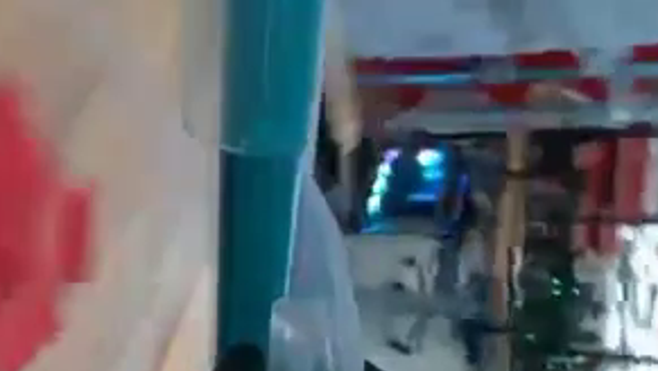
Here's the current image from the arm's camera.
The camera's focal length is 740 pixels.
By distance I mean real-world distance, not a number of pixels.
### Distance, the spot at pixel (x=46, y=78) to the spot at pixel (x=71, y=286)?
They're about 3.8 inches apart.

### What's the camera's distance to the spot at pixel (x=46, y=78)?
It's 12.1 inches away.

### Distance of the spot at pixel (x=541, y=283) from the lens?
I'd estimate 134.6 inches.

